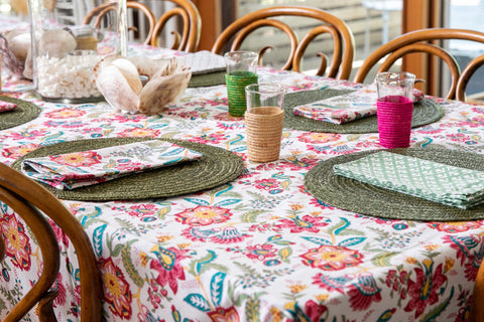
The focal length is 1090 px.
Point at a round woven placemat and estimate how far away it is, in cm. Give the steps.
Pixel: (149, 180)
Opposite edges: (12, 166), (242, 170)
Apparent size = sqrt((242 - 12)^2 + (170 - 166)^2) = 230 px
Real size: about 37.1 cm
Distance = focal length * real size / apparent size = 1090 * 37.1 / 230 = 175.8 cm
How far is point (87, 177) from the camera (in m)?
1.721
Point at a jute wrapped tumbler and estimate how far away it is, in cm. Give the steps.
Pixel: (264, 122)
Opposite edges: (262, 161), (265, 85)
Apparent size = sqrt((265 - 262)^2 + (161 - 85)^2) = 76 px
Real size: about 13.0 cm
Distance = focal length * real size / apparent size = 1090 * 13.0 / 76 = 186.4 cm
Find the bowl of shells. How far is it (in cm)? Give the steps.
Pixel: (141, 83)
Opposite edges: (96, 81), (188, 85)
Apparent size = sqrt((188 - 96)^2 + (85 - 81)^2) = 92 px
Real size: about 18.3 cm
Distance = focal length * real size / apparent size = 1090 * 18.3 / 92 = 216.8 cm
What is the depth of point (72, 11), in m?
2.314
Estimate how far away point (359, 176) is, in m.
1.700
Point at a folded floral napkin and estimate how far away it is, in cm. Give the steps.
Pixel: (104, 164)
Opposite edges: (23, 172), (201, 154)
Apparent size = sqrt((201 - 23)^2 + (172 - 154)^2) = 179 px
Real size: about 29.3 cm
Distance = focal length * real size / apparent size = 1090 * 29.3 / 179 = 178.4 cm
